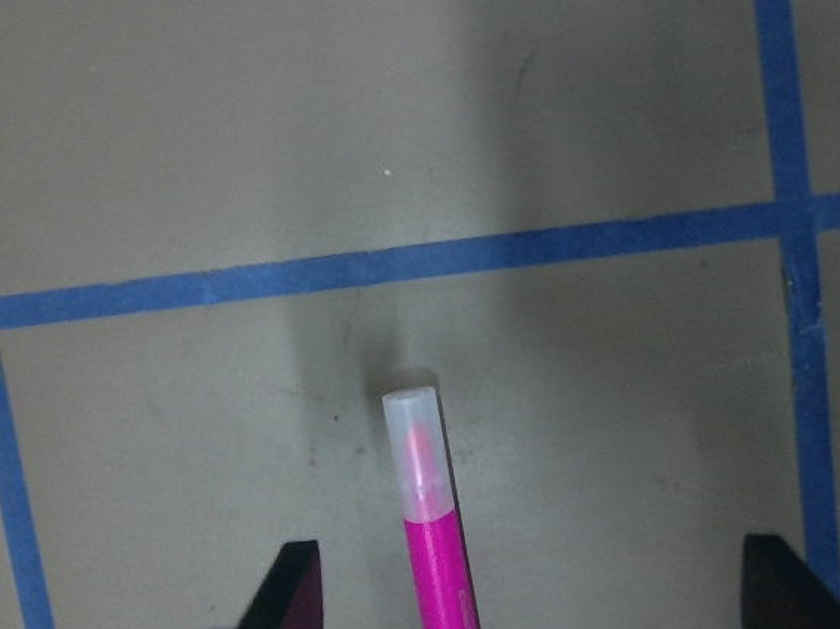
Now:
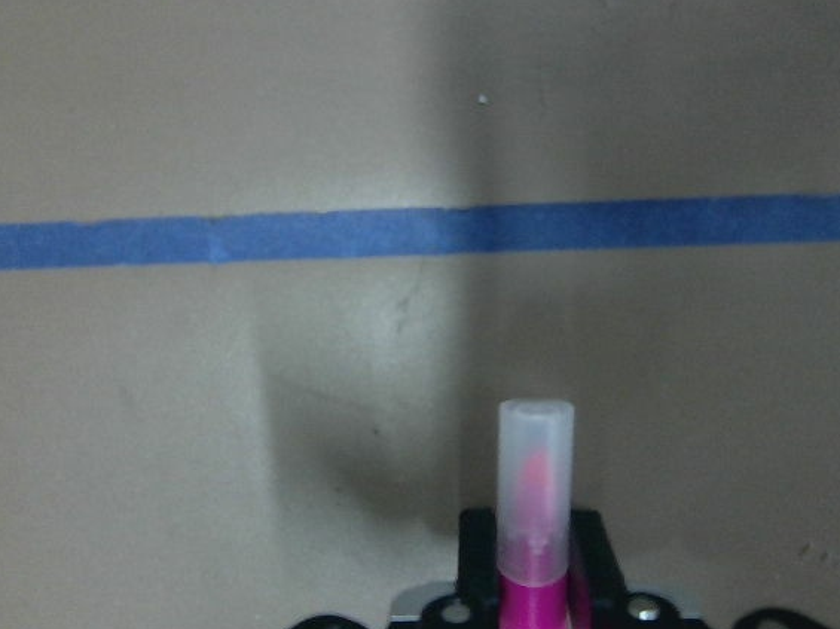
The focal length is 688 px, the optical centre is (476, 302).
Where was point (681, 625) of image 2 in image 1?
on the gripper
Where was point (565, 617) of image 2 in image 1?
moved
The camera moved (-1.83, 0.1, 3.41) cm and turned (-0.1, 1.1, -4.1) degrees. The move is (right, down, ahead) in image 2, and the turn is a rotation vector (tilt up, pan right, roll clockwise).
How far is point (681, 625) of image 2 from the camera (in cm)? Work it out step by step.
Match in image 1: it moves with the camera, so can't triangulate
Depth: about 11.1 cm
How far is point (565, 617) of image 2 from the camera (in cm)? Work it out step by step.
Match in image 1: it moved, so can't triangulate
Depth: about 14.7 cm
